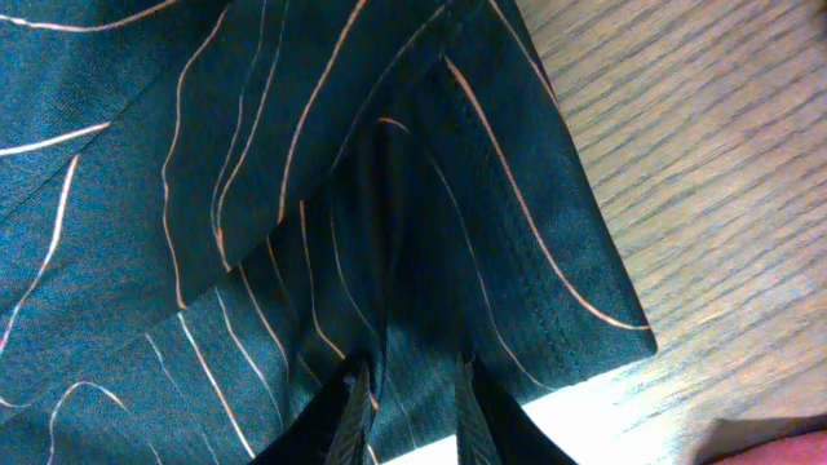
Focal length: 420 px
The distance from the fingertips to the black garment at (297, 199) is 2 in.
